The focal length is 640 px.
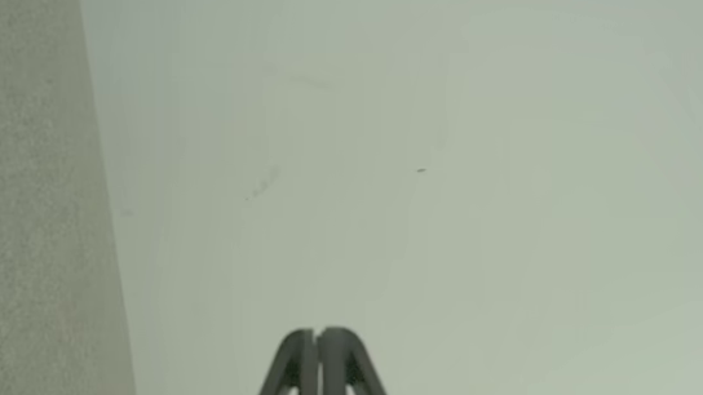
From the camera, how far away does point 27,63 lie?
0.25 meters

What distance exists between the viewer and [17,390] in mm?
233

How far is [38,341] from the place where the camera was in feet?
0.83

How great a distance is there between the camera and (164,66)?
583 millimetres

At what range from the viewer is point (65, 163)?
0.929ft

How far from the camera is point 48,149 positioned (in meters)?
0.27

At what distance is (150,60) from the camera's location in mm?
583

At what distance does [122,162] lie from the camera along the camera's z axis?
2.000 feet
